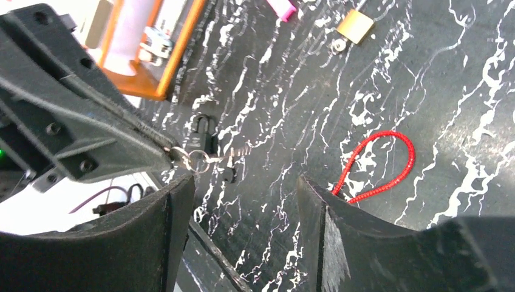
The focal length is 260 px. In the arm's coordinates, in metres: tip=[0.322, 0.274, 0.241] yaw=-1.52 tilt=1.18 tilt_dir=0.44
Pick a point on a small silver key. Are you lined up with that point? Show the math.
Small silver key: at (229, 164)
Going straight down, the gripper lands at: (374, 183)
Error right in the image ~ -0.243 m
Error up in the image ~ 0.039 m
Image right, in the arm's axes = (cos(yaw), sin(yaw)) = (cos(-1.52), sin(-1.52)) = (0.051, -0.999)
Image up, in the arm's axes = (-sin(yaw), cos(yaw)) = (0.999, 0.051)
Move = error right * image right + error up * image up = -0.243 * (0.051, -0.999) + 0.039 * (0.999, 0.051) = (0.027, 0.245) m
Target = tip + move = (0.322, 0.274) + (0.027, 0.245) = (0.349, 0.519) m
Length of the move = sqrt(0.027**2 + 0.245**2) = 0.246 m
Lined up (within 0.02 m)? 0.246 >= 0.02, so no
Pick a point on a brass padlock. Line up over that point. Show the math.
Brass padlock: at (355, 25)
Going straight down, the gripper lands at: (374, 183)
Error right in the image ~ 0.000 m
Error up in the image ~ 0.195 m
Image right, in the arm's axes = (cos(yaw), sin(yaw)) = (cos(-1.52), sin(-1.52)) = (0.051, -0.999)
Image up, in the arm's axes = (-sin(yaw), cos(yaw)) = (0.999, 0.051)
Move = error right * image right + error up * image up = 0.000 * (0.051, -0.999) + 0.195 * (0.999, 0.051) = (0.195, 0.010) m
Target = tip + move = (0.322, 0.274) + (0.195, 0.010) = (0.517, 0.284) m
Length of the move = sqrt(0.195**2 + 0.010**2) = 0.195 m
Lined up already (within 0.02 m)? 0.195 >= 0.02, so no
